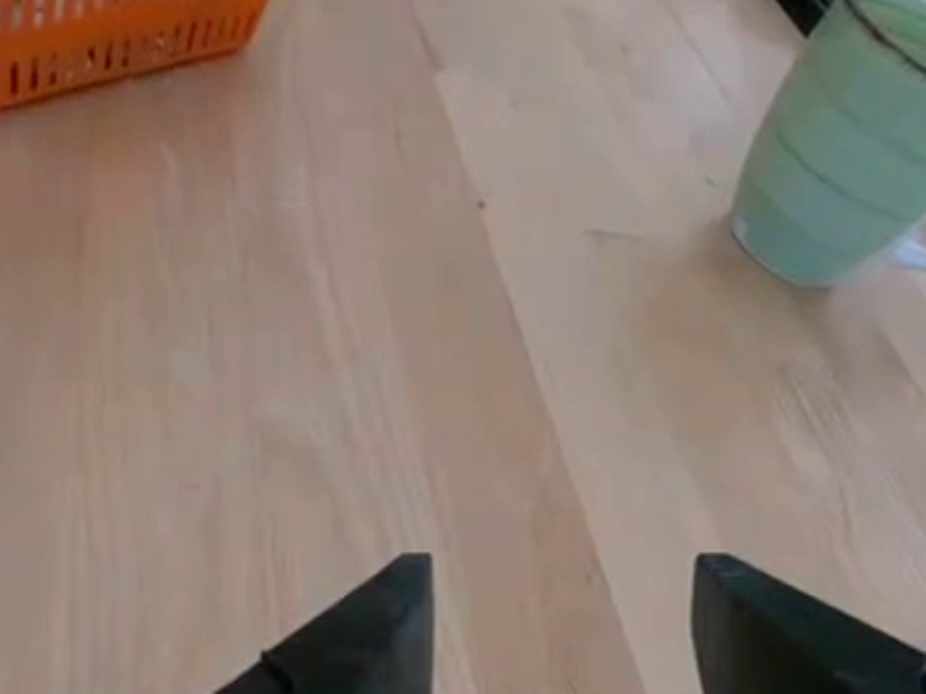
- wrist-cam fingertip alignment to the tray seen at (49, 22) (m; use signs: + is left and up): (0.142, 0.083)
